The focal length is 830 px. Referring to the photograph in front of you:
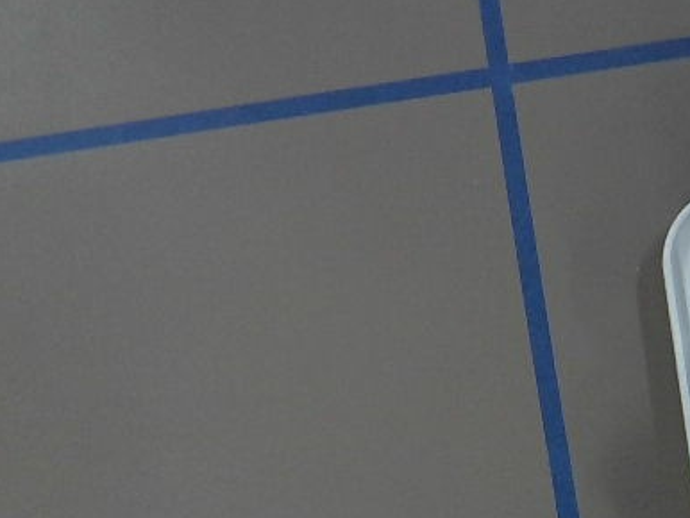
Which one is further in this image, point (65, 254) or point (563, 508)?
point (65, 254)

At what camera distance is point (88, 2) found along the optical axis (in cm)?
43.1

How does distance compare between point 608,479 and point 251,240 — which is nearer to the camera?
point 608,479

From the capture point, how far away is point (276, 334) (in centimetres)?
39.9

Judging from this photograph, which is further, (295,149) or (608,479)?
(295,149)

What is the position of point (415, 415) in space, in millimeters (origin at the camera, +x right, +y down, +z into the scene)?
(33, 74, 387)

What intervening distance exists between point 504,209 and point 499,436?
0.354ft

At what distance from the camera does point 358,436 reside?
38.9 cm

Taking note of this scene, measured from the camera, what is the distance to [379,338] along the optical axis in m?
0.394

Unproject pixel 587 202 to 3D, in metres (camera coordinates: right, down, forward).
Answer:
(0.115, -0.027, 0.390)

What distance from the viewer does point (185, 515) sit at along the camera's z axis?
39.4 centimetres

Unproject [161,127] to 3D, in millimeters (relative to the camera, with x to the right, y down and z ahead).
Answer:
(-88, -63, 419)

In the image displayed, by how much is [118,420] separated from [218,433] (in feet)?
0.159

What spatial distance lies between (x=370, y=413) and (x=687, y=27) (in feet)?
0.786

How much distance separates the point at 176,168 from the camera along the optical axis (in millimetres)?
415

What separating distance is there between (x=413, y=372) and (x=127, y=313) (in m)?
0.140

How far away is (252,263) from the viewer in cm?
40.5

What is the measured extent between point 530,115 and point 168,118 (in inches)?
6.88

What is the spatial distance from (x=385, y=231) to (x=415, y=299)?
36 millimetres

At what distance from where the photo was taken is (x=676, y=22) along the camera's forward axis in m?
0.396

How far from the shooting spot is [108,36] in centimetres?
42.7
